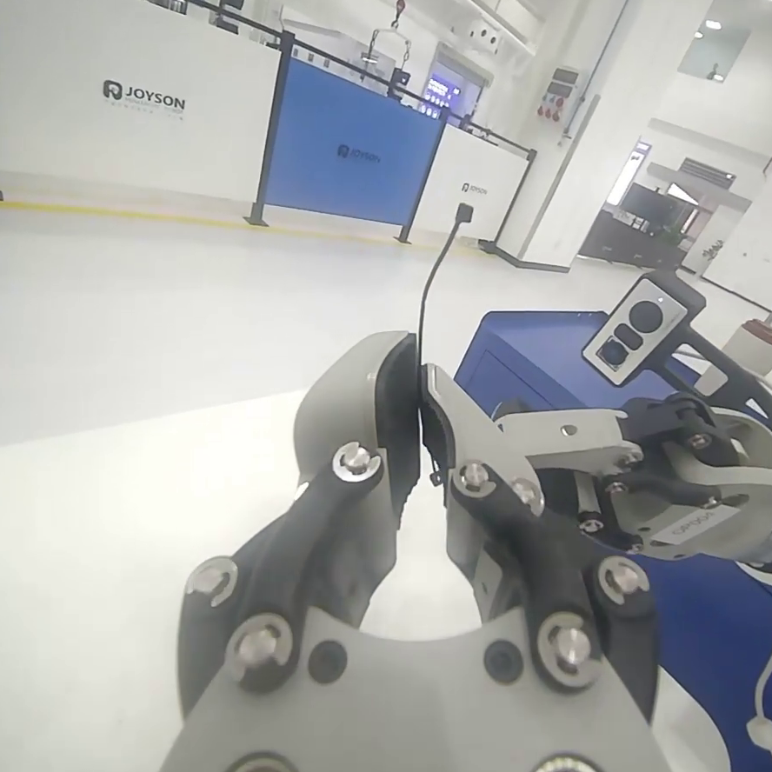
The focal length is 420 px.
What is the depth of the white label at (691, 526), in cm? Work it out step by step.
True size ≈ 3.2 cm
Edges: (662, 542), (728, 506)
Size in the image = √((728 − 662)² + (542 − 506)²) = 75 px
Depth = focal length × true size / size in the image = 420 × 3.2 / 75 = 17.9 cm
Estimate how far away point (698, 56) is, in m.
5.097
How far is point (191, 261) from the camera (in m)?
2.221
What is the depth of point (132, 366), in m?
1.450
